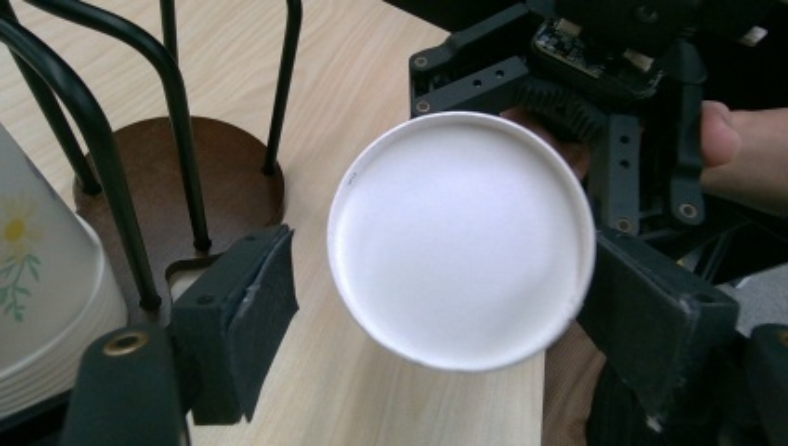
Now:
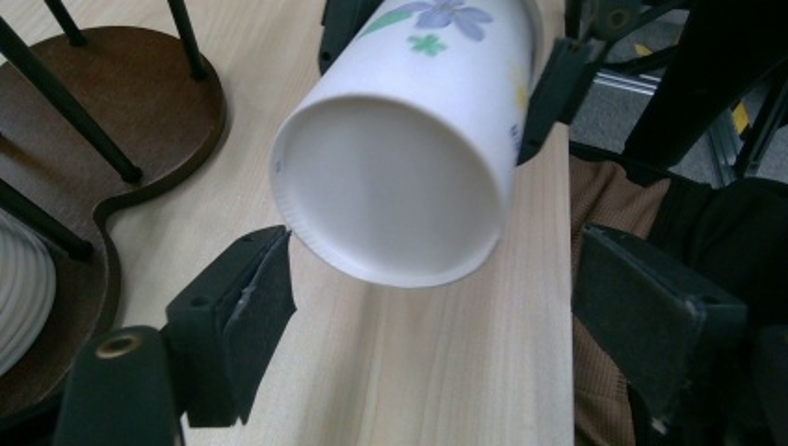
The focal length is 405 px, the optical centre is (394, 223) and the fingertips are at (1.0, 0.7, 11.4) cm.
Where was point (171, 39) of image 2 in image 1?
[249, 137]
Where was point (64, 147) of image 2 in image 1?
[150, 210]
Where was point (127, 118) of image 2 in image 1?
[206, 194]
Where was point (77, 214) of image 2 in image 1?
[152, 270]
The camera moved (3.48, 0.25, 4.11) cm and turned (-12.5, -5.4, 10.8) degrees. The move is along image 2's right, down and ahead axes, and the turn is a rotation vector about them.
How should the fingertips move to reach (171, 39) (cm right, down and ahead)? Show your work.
Same point in image 1: (249, 137)
Lens distortion: small
With the camera's turn undone = (249, 137) rotated by (12.5, 5.4, -10.8) degrees = (261, 71)
Shift in x = 261 - 171 = 90 px
Pixels from centre = 261 - 394 = -133 px
Depth = (focal length × move right - pixels from centre × move ahead) / shift = (405 × 3.48 - (-133) × 4.11) / 90 = (1409.4 - (-546.63)) / 90 = 1956.03 / 90 = 21.7 cm
Right of the camera = (x - centre x) × depth / focal length = (171 - 394) × 21.7 / 405 = -11.9 cm
Down from the camera = (y - centre y) × depth / focal length = (39 - 223) × 21.7 / 405 = -9.9 cm
From the fingertips = (right, down, depth) - fingertips = (-11.9, -9.9, 21.7) - (1.0, 0.7, 11.4) = (-12.9, -10.6, 10.3) cm
Would the fingertips close on that exact spot? no
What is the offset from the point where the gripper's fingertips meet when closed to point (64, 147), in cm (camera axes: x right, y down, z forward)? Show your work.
Same point in image 1: (150, 210)
Lens distortion: small
With the camera's turn undone = (150, 210) rotated by (12.5, 5.4, -10.8) degrees = (189, 165)
Shift in x = 189 - 64 = 125 px
Pixels from centre = 189 - 394 = -205 px
Depth = (focal length × move right - pixels from centre × move ahead) / shift = (405 × 3.48 - (-205) × 4.11) / 125 = (1409.4 - (-842.55)) / 125 = 2251.95 / 125 = 18.0 cm
Right of the camera ≈ -14.9 cm
Down from the camera ≈ -3.4 cm
From the fingertips = (right, down, depth) - fingertips = (-14.9, -3.4, 18.0) - (1.0, 0.7, 11.4) = (-15.9, -4.1, 6.6) cm
Would the fingertips close on that exact spot? no
